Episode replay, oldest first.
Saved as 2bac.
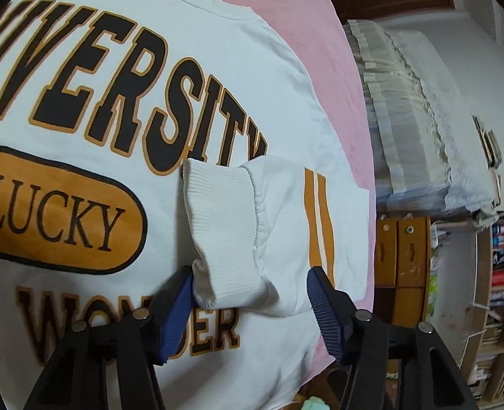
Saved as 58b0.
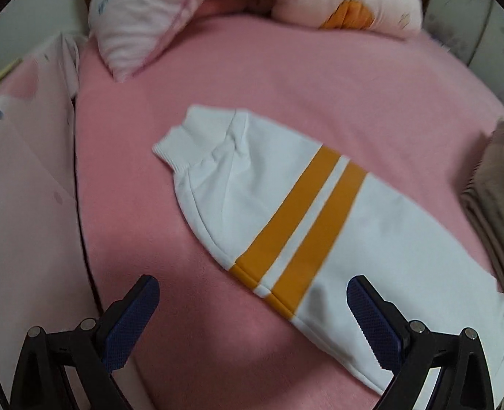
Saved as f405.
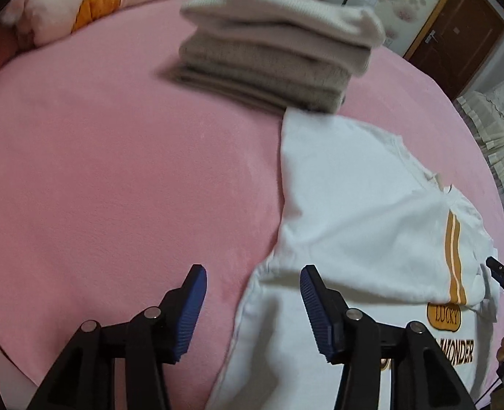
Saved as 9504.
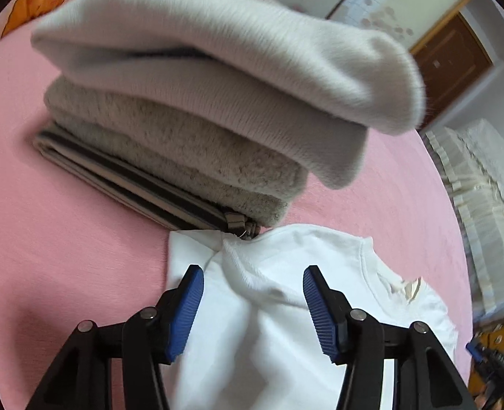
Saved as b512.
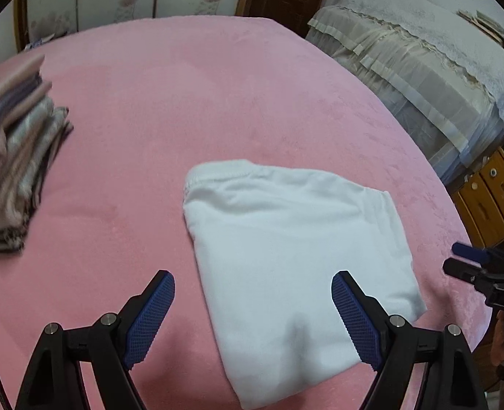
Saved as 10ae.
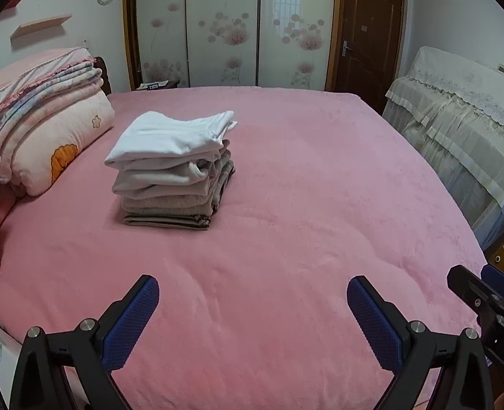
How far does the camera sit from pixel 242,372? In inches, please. around 10.3 inches
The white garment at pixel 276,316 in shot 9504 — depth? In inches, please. around 5.7 inches
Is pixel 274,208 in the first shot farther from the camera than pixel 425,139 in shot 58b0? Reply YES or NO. NO
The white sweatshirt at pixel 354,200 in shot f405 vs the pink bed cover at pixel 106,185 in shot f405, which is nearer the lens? the pink bed cover
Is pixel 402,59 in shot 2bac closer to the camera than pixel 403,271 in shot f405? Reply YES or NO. NO
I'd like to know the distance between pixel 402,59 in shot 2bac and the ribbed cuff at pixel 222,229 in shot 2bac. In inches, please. around 67.2 inches
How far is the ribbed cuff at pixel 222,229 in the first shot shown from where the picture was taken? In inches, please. around 4.9 inches
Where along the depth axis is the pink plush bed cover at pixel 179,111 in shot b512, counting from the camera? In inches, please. around 13.8 inches
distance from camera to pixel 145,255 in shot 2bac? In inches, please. around 3.6 inches
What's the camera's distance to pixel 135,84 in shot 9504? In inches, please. around 3.9 inches
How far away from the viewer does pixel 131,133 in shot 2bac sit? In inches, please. around 3.6 inches
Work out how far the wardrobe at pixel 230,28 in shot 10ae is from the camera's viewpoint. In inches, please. around 65.3 inches
